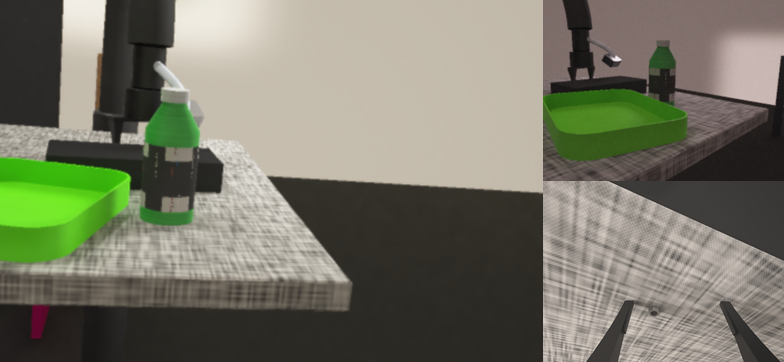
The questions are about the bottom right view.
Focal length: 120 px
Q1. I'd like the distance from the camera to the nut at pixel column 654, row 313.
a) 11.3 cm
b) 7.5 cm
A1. a)

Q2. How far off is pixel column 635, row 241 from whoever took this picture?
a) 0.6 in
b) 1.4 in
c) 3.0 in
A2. c)

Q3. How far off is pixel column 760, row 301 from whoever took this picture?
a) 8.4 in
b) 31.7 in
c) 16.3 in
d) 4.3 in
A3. d)

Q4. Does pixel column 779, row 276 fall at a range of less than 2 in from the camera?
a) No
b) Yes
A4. a)

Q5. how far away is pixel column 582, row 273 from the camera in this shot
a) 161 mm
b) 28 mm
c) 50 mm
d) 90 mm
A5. d)

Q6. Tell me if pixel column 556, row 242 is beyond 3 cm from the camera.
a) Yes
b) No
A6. a)

